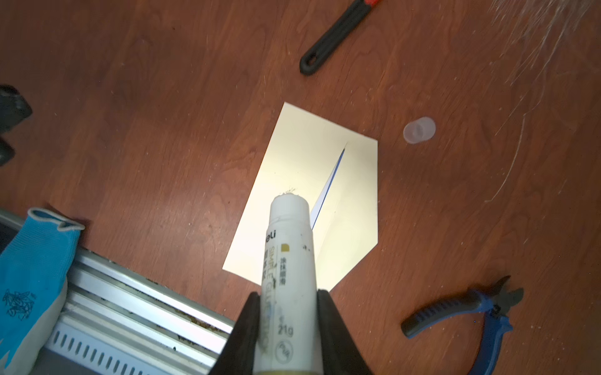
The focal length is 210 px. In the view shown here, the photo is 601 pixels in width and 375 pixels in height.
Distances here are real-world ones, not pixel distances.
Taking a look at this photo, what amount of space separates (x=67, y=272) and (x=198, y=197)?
0.666 ft

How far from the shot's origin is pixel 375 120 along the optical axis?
0.891ft

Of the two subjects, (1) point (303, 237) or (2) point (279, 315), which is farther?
(1) point (303, 237)

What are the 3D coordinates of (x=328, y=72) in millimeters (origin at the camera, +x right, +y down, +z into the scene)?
(52, -133, 271)

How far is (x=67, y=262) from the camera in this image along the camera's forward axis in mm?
268

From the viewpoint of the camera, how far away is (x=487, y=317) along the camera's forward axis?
26.8 cm

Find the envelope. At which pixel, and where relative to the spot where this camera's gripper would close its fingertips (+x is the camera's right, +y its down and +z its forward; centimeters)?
[293, 155], offset (0.8, -8.4, 18.0)

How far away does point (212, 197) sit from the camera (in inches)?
11.00

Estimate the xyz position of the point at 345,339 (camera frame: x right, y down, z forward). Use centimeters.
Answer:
(1.8, 4.7, 6.7)

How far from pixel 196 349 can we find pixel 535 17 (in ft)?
1.960

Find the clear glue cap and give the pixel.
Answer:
(420, 130)

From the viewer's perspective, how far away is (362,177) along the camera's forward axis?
273 millimetres

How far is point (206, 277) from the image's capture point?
0.930ft

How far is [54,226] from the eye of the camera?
27.2 cm

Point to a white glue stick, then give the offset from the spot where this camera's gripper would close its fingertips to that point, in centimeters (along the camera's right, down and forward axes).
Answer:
(290,247), offset (0.2, -2.2, 0.3)

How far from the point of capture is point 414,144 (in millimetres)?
272

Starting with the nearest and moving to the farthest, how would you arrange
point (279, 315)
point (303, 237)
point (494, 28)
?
point (279, 315) → point (303, 237) → point (494, 28)

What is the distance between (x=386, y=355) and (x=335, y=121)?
11.77 inches

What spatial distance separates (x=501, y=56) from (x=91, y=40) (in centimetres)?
53.1

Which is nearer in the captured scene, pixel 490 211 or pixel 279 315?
pixel 279 315
